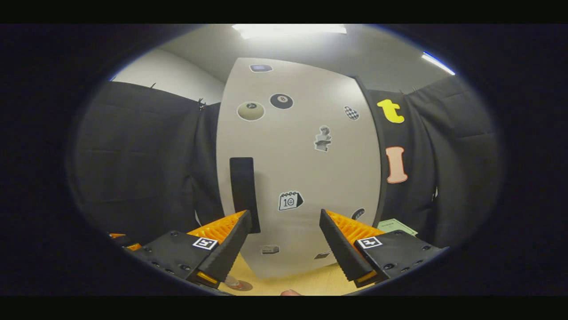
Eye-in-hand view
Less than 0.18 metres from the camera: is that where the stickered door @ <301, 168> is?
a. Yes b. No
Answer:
b. No
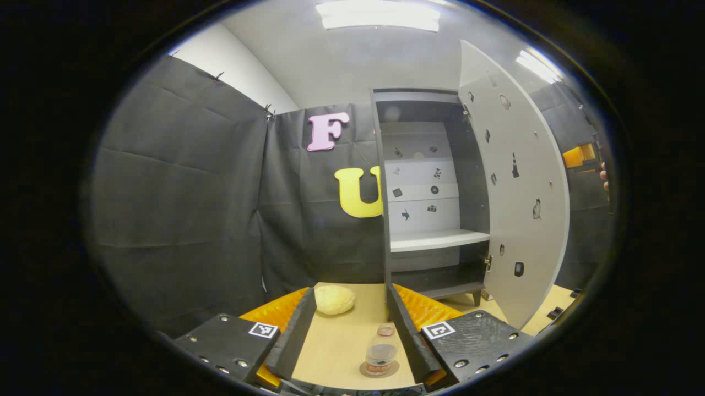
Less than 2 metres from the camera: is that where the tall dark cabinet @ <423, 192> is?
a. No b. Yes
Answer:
b. Yes
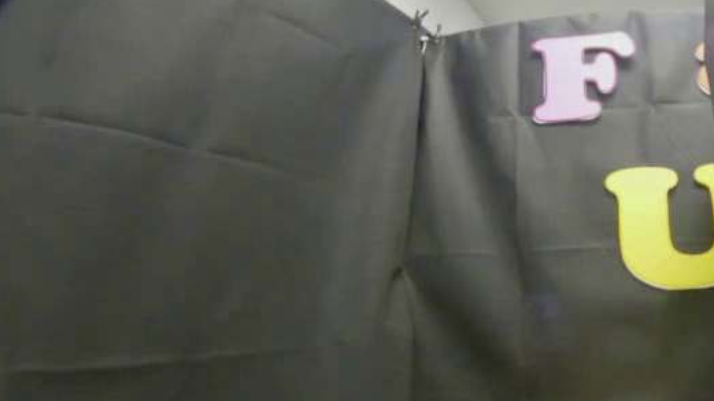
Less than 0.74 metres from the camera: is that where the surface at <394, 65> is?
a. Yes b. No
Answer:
b. No
